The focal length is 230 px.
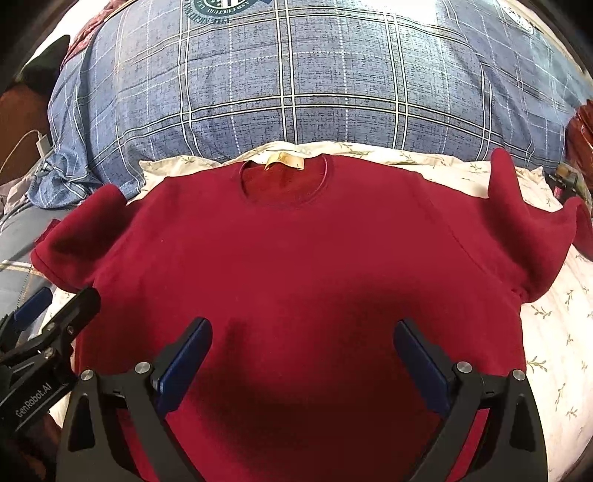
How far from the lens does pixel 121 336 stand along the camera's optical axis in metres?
0.122

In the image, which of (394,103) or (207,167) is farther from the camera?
(207,167)

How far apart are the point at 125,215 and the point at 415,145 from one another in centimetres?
39.8

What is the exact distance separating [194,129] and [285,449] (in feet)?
1.211

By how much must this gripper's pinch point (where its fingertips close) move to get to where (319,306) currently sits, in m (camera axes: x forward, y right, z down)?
(0.005, 0.011, -0.004)

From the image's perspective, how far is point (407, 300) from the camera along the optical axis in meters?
0.129

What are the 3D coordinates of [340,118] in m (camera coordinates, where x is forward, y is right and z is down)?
(0.268, 0.055, -0.181)

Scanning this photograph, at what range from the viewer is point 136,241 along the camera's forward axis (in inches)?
7.26

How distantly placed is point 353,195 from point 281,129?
15.7 cm

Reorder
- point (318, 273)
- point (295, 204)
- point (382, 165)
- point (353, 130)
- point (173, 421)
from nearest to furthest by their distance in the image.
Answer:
point (173, 421) < point (318, 273) < point (295, 204) < point (382, 165) < point (353, 130)

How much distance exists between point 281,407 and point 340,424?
31 mm

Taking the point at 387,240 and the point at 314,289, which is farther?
the point at 387,240

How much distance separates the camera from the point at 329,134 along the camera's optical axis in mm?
284

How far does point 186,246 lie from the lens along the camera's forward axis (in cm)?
17.7

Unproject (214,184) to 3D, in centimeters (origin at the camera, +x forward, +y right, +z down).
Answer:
(23.7, -9.7, -7.7)

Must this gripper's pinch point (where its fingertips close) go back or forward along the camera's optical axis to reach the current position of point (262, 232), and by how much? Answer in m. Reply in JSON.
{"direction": "forward", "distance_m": 0.052}

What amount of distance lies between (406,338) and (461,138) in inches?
13.05

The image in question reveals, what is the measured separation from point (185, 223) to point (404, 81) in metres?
0.331

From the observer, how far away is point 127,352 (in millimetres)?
115

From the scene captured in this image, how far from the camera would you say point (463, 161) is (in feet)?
0.906

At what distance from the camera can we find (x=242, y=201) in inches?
8.32

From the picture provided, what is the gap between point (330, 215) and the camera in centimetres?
18.9

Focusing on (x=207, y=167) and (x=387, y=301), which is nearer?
(x=387, y=301)

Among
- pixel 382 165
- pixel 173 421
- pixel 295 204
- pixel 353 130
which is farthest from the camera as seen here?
pixel 353 130

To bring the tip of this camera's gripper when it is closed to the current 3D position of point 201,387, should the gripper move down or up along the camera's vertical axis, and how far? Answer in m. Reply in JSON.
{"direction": "down", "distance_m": 0.039}

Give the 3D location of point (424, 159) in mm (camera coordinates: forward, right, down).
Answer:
(264, 171, -128)

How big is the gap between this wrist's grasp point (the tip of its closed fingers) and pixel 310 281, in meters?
0.026
